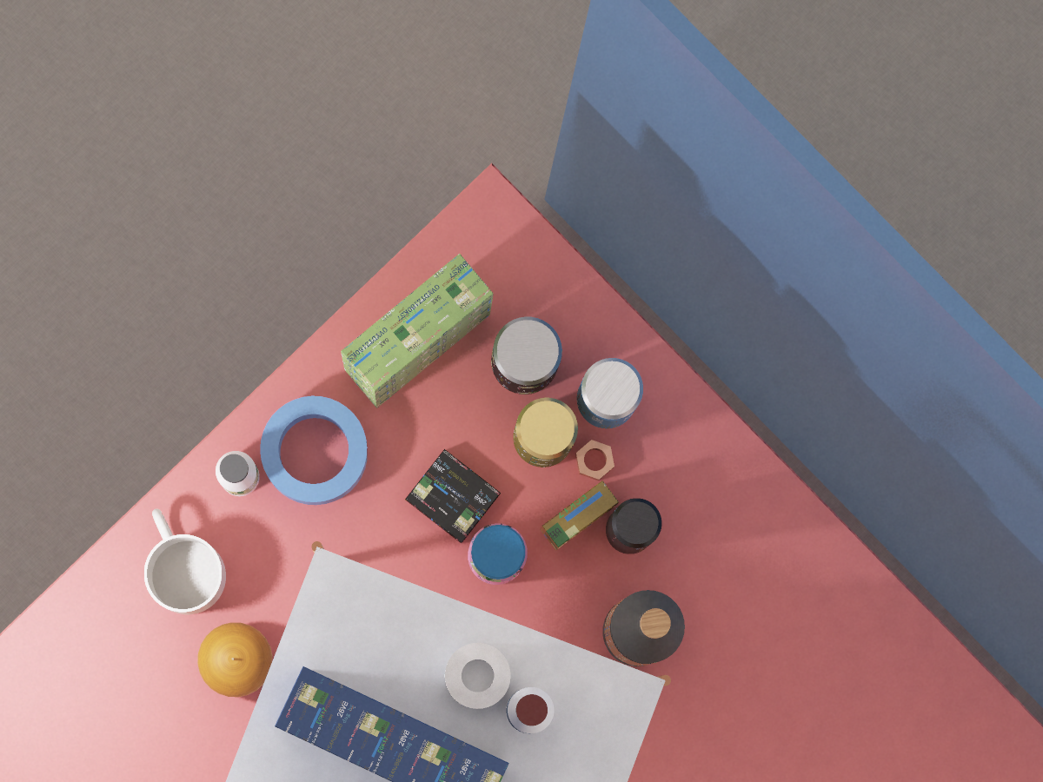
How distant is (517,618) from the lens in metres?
3.785

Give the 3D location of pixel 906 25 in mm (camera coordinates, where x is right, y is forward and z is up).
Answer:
(535, 4812, 508)

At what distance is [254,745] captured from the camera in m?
3.387

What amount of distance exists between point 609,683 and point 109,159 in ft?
5.328

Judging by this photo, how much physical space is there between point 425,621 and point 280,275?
1.423m

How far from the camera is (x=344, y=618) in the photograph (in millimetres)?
3402

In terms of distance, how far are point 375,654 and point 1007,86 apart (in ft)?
5.794

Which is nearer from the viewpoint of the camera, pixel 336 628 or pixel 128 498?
pixel 336 628

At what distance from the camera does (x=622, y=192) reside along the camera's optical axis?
13.813ft

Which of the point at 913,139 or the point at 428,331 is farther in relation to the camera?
the point at 913,139

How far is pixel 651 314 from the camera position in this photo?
476.2 cm

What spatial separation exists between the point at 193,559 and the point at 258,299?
1020mm

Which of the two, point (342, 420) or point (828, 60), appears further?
point (828, 60)

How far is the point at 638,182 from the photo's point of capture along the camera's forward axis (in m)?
4.066

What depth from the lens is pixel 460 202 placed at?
12.558 feet

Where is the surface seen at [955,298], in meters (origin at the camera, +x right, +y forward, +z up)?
(0.410, 3.269, 0.087)

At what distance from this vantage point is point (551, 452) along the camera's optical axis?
368.1 centimetres

